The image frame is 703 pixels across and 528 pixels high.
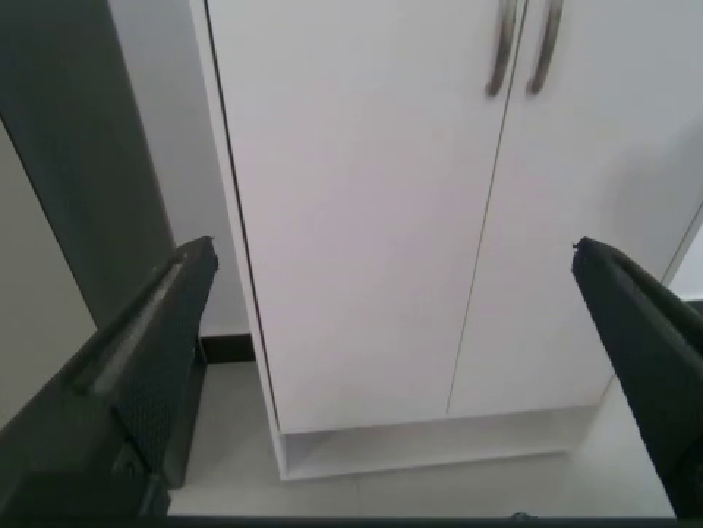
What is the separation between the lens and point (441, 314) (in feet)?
1.919

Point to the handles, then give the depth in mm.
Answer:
(547, 47), 394 mm

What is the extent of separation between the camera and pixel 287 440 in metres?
0.807

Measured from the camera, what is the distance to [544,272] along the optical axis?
55.7cm

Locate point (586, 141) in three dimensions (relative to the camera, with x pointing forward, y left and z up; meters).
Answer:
(0.458, -0.229, 0.119)

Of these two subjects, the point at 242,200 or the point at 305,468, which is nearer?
the point at 242,200

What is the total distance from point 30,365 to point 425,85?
21.36 inches

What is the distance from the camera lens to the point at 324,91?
0.403 metres

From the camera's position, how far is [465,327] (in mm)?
605

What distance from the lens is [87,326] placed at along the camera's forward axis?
20.98 inches

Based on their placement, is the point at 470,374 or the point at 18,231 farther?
the point at 470,374

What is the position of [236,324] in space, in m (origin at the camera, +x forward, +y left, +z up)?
(0.915, 0.219, -0.117)

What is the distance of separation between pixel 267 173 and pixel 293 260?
4.12 inches

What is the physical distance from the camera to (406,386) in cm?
66.1

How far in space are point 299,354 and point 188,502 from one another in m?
0.359

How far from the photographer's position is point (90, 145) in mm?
513

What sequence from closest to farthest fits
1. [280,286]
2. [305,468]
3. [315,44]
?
[315,44] < [280,286] < [305,468]

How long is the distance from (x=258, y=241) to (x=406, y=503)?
519mm
